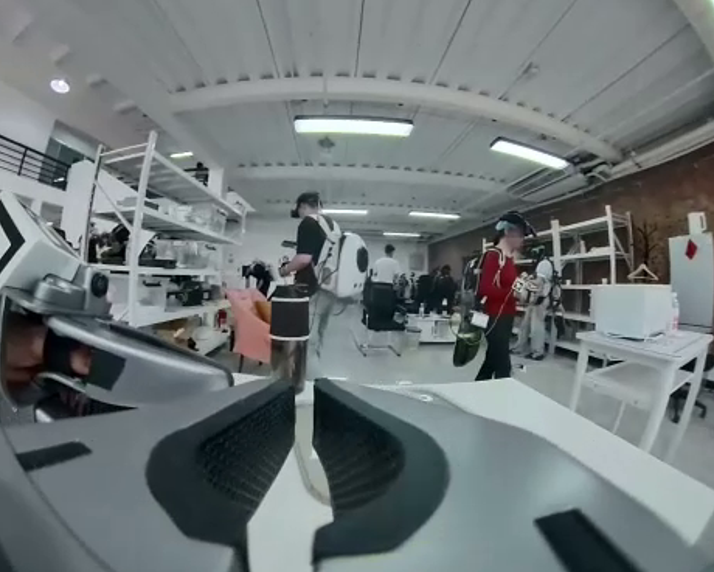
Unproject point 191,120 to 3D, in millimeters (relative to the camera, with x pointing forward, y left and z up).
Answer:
(2008, 1949, 2043)

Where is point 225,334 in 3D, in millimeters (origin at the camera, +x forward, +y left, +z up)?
(2919, 1791, -718)

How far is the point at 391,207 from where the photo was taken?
5152 mm

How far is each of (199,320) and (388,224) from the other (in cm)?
436.1

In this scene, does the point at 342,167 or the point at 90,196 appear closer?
the point at 90,196

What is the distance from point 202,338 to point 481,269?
9.810ft

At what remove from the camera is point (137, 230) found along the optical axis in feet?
3.582

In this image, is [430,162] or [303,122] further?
[430,162]

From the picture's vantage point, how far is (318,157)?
11.318ft

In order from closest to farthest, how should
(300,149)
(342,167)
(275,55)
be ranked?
1. (275,55)
2. (300,149)
3. (342,167)

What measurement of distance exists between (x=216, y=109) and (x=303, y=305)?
116.41 inches

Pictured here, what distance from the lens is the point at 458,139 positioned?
286.4 cm

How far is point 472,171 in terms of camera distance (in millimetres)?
3843

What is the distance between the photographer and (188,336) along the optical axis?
6.248 feet

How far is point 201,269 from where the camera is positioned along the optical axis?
2.027 m

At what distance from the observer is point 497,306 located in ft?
5.478

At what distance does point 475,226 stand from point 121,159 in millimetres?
6495

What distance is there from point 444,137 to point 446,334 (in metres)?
3.018

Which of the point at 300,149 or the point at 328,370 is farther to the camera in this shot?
the point at 300,149

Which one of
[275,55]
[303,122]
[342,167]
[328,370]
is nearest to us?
[275,55]

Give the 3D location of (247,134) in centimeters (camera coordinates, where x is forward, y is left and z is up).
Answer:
(260.4, 143.4, 209.3)

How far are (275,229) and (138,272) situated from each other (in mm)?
3763

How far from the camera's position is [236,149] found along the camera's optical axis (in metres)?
2.957
